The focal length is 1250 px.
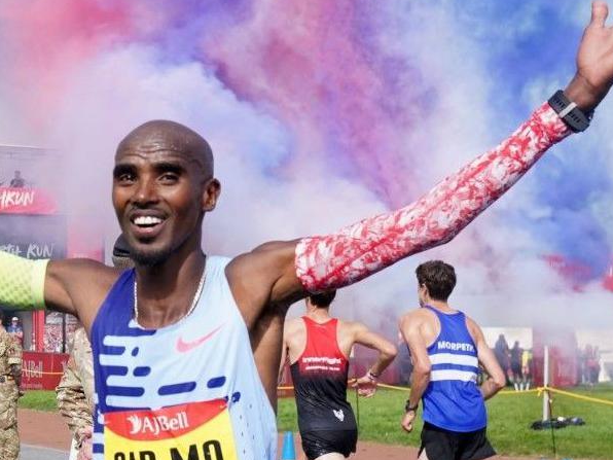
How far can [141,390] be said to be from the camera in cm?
322

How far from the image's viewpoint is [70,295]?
3510mm

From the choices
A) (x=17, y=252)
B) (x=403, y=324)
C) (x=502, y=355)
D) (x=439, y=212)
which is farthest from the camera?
(x=17, y=252)

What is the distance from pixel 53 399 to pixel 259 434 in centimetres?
2447

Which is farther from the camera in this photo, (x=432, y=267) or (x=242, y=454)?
(x=432, y=267)

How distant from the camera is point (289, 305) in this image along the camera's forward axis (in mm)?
3330

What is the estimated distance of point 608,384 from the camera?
3516cm

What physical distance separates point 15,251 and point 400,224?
136ft

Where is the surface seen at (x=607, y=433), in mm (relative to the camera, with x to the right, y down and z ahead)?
(4526, 3066, 18966)

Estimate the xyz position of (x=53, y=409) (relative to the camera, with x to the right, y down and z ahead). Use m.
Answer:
(-5.11, 3.62, 25.14)

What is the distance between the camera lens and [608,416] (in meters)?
23.6

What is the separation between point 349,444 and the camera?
941 cm

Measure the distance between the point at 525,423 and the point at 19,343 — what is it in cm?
919

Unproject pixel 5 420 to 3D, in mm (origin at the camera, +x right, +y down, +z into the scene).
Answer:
(-3283, 2077, 13541)

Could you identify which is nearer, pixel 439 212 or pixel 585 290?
pixel 439 212

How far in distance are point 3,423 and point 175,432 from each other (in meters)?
10.9

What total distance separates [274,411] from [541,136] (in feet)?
3.38

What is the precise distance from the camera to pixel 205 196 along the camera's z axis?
11.0ft

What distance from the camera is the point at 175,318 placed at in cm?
330

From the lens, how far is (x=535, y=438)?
57.0 feet

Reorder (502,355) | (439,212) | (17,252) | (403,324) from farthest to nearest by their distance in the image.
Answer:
(17,252) > (502,355) > (403,324) > (439,212)

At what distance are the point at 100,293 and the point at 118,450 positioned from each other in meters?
0.46

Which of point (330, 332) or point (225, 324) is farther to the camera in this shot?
point (330, 332)
